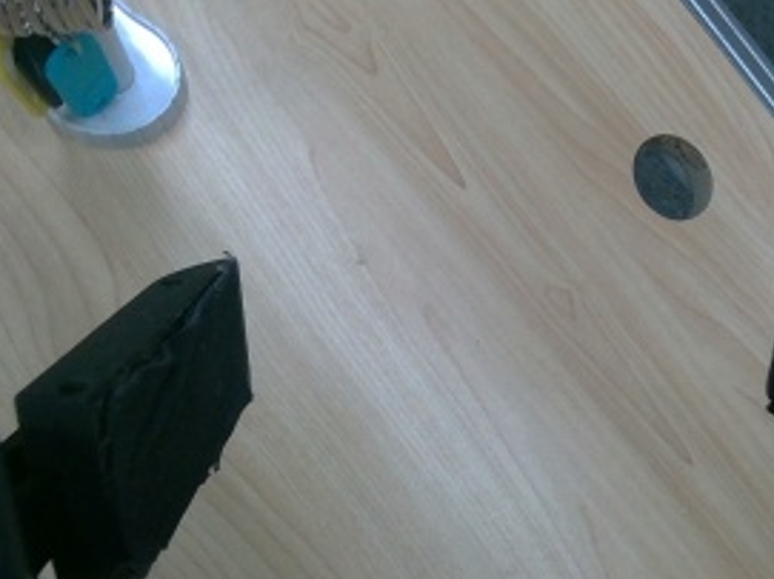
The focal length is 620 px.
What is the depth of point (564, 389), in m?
0.296
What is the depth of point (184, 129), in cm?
27.5
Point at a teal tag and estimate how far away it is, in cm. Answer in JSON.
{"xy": [81, 78], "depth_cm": 23.0}
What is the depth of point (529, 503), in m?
0.280
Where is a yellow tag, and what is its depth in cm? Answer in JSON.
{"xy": [15, 84], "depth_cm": 21.9}
